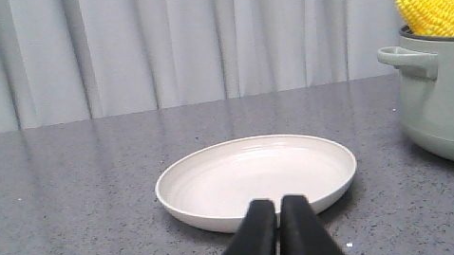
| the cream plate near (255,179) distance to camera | 49.7 centimetres |
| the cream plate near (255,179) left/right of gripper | left |
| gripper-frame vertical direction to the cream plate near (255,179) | down |
